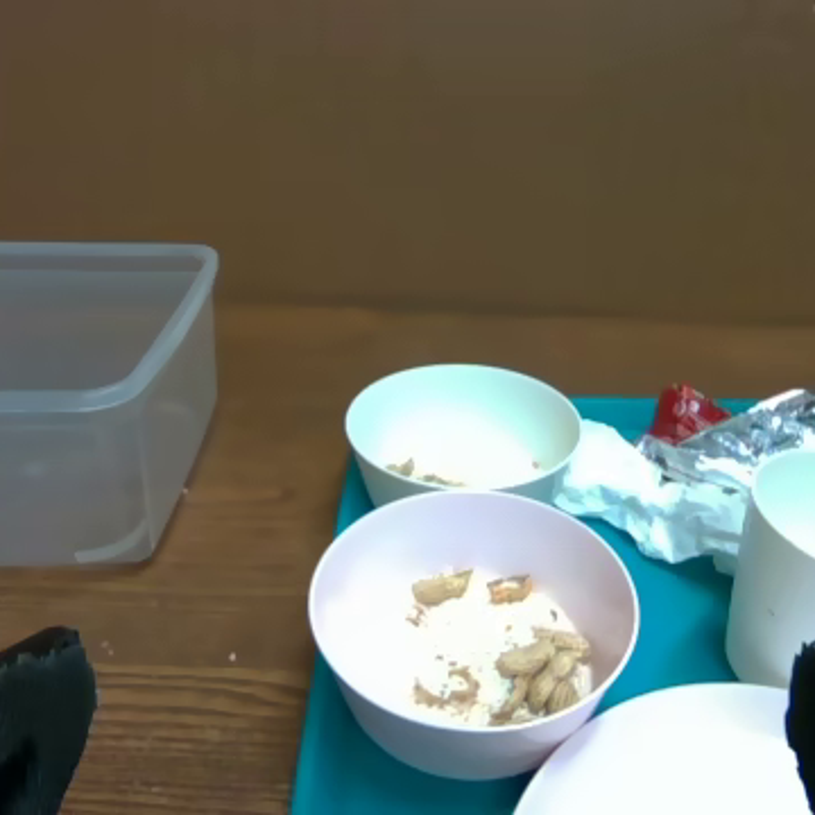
> To centre the plate at pixel (684, 750) in view, should the wrist camera pan right or left?
right
> Suppose a camera move to centre the plate at pixel (684, 750) is too large. Which side of centre will the plate at pixel (684, 750) end up on, right or left?
left
